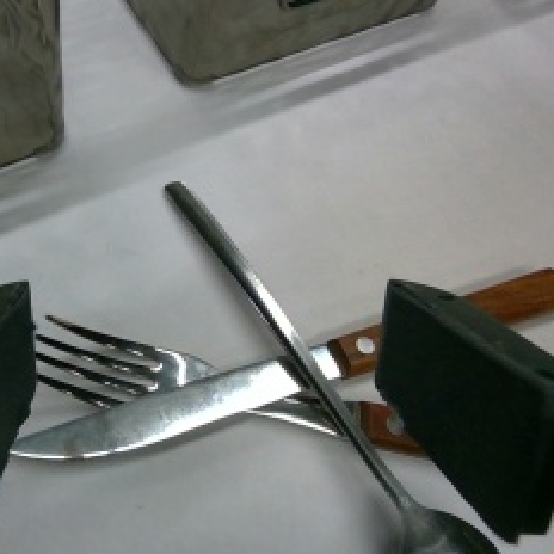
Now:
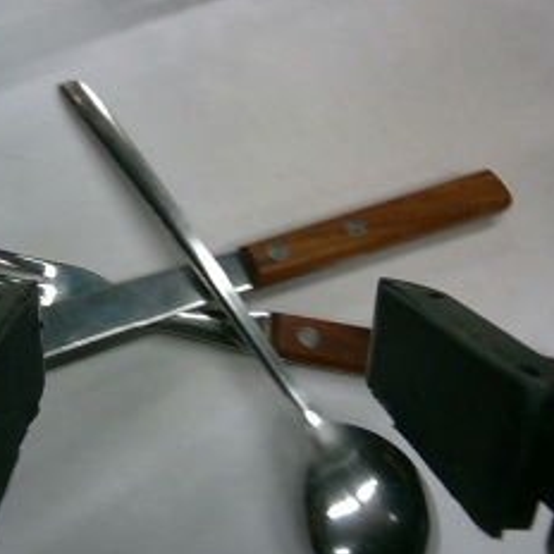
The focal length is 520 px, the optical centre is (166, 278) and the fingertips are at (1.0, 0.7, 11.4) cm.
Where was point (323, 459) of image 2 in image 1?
[415, 542]
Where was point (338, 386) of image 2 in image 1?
[423, 471]
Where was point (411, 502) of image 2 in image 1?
out of view
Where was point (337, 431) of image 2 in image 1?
[427, 515]
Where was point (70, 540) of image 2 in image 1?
out of view
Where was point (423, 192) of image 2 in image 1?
[492, 288]
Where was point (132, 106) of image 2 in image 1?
[228, 204]
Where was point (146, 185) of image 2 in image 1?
[243, 275]
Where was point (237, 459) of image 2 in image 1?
[332, 535]
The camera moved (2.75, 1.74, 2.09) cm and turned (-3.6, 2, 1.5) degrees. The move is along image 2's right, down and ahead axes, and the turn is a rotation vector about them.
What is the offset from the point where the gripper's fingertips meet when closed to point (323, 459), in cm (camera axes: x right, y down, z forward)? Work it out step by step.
In image 1: (415, 542)
Lens distortion: small
With the camera's turn undone = (415, 542) rotated by (3.6, -2, -1.5) degrees = (392, 492)
Disparity in x = 392 - 323 = 69 px
Pixels from centre = 392 - 166 = 226 px
Depth = (focal length * move right - pixels from centre * move ahead) / disparity = (520 * 2.75 - 226 * 2.09) / 69 = (1430 - 472.34) / 69 = 957.66 / 69 = 13.9 cm
Right of the camera = (x - centre x) * depth / focal length = (323 - 166) * 13.9 / 520 = 4.2 cm
Down from the camera = (y - centre y) * depth / focal length = (459 - 278) * 13.9 / 520 = 4.8 cm
From the fingertips = (right, down, depth) - fingertips = (4.2, 4.8, 13.9) - (1.0, 0.7, 11.4) = (3.2, 4.1, 2.5) cm
Would closing now pinch that exact spot? no
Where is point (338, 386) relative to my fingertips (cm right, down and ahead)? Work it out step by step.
In image 1: (423, 471)
Lens distortion: small
With the camera's turn undone = (423, 471) rotated by (3.6, -2, -1.5) degrees = (400, 426)
Disparity in x = 400 - 338 = 62 px
Pixels from centre = 400 - 166 = 234 px
Depth = (focal length * move right - pixels from centre * move ahead) / disparity = (520 * 2.75 - 234 * 2.09) / 62 = (1430 - 489.06) / 62 = 940.94 / 62 = 15.2 cm
Right of the camera = (x - centre x) * depth / focal length = (338 - 166) * 15.2 / 520 = 5.0 cm
Down from the camera = (y - centre y) * depth / focal length = (386 - 278) * 15.2 / 520 = 3.2 cm
From the fingertips = (right, down, depth) - fingertips = (5.0, 3.2, 15.2) - (1.0, 0.7, 11.4) = (4.0, 2.5, 3.8) cm
Would closing now pinch that exact spot? no
